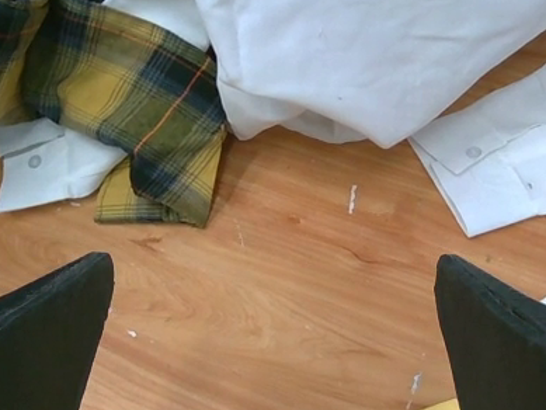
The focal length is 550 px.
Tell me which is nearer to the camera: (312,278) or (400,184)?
(312,278)

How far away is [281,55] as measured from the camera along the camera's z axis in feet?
1.000

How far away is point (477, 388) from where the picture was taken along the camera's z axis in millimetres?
116

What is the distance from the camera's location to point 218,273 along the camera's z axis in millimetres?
397

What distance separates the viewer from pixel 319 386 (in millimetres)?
346

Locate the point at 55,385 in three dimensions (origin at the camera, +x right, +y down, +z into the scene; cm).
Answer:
(-4.7, 3.9, 11.9)

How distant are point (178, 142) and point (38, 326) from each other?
0.979 ft

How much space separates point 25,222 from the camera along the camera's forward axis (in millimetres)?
437

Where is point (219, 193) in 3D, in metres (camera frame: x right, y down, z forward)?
(-0.042, -0.009, 0.434)

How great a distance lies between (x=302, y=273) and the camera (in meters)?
0.390

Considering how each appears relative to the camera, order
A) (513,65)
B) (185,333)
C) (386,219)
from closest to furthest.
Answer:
1. (185,333)
2. (386,219)
3. (513,65)

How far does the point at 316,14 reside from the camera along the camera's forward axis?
301mm

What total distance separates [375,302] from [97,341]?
0.846ft

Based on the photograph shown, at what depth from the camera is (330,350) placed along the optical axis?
35.8 centimetres

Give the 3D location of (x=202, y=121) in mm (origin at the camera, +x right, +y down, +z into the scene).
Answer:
(-51, -62, 404)

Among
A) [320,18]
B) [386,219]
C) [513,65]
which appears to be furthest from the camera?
[513,65]

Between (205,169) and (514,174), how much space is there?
0.772ft

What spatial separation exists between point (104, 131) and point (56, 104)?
0.185 feet

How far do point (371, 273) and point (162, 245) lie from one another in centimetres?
15.6

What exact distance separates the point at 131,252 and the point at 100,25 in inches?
6.73

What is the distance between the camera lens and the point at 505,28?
33.1cm

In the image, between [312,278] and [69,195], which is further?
[69,195]
